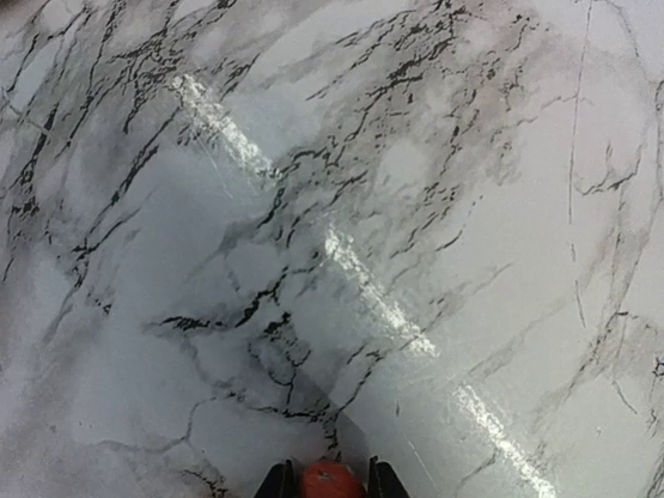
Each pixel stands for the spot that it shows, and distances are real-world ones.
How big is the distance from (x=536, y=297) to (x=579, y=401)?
0.131 feet

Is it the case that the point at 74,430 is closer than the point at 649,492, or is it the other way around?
the point at 74,430

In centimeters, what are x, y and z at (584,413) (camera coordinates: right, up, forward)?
(7.9, -5.0, 10.1)

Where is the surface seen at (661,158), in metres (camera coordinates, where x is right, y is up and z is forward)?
(0.106, 0.031, 0.099)

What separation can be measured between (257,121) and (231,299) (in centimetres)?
4.0

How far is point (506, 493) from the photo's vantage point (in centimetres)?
10.0

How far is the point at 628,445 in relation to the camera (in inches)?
4.15

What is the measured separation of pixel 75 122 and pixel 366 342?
87 mm

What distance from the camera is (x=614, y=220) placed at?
9.7 centimetres

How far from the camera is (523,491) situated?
101mm

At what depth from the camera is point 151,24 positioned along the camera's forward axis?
3.18 inches

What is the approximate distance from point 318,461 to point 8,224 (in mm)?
100

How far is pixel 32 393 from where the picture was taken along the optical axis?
8.3 cm

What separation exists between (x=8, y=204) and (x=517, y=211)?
0.128 metres

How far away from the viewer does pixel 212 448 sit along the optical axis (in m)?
0.089

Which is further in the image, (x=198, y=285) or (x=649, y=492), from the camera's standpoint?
(x=649, y=492)

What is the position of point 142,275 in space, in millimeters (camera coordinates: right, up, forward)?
(-43, -6, 85)

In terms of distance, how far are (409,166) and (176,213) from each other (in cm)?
5.3

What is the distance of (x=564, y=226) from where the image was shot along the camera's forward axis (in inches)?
3.76

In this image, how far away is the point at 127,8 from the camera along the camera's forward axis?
0.080 m
